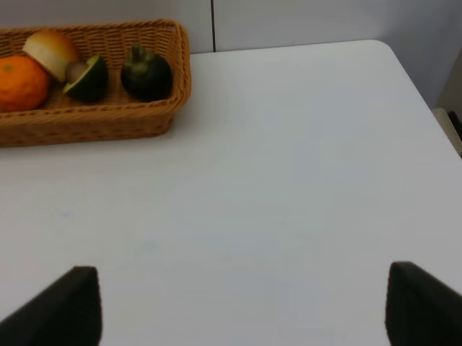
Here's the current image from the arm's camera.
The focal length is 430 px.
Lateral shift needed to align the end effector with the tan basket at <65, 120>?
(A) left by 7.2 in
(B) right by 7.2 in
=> (A) left by 7.2 in
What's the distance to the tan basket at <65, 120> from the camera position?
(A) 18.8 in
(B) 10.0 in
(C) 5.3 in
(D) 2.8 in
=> (A) 18.8 in
